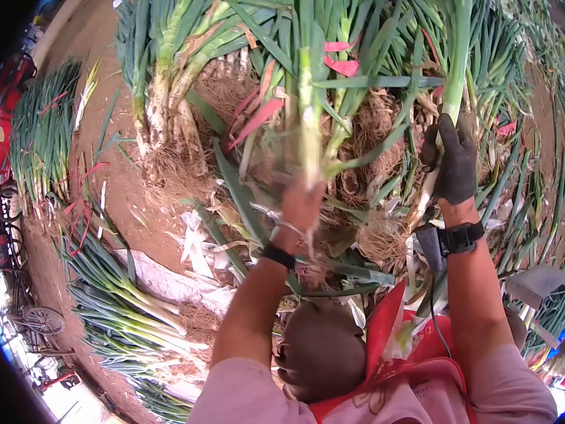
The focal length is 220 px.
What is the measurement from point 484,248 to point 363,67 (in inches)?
17.51

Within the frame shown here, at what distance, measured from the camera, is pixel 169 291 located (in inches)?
28.60

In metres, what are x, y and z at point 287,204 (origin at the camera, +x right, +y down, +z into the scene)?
(0.009, -0.013, 0.396)

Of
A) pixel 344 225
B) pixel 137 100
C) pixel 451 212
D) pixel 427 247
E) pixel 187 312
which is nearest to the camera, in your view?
pixel 451 212

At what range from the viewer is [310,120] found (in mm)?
384

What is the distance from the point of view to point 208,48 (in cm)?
35.8

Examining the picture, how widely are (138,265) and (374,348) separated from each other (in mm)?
882

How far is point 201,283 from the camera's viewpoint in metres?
0.691

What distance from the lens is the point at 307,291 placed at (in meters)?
0.460

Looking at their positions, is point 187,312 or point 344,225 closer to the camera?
point 344,225

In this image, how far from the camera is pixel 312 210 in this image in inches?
15.25

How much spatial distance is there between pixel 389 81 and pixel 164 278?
95.0 cm

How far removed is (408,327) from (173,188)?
0.609 metres

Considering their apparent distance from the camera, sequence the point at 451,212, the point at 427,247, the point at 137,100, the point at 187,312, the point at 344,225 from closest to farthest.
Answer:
the point at 451,212, the point at 427,247, the point at 137,100, the point at 344,225, the point at 187,312

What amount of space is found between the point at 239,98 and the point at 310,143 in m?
0.242

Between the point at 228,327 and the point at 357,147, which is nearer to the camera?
the point at 228,327

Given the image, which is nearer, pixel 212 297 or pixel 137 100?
pixel 137 100

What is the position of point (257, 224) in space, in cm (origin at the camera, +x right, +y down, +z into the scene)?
(-5.6, 2.8, 48.2)

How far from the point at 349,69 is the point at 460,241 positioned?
1.353ft

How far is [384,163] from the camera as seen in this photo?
0.471 meters

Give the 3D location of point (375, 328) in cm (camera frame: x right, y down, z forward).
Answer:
(11.6, 15.3, 23.5)

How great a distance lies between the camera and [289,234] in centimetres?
36.8

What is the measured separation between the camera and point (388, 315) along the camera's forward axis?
24.3cm
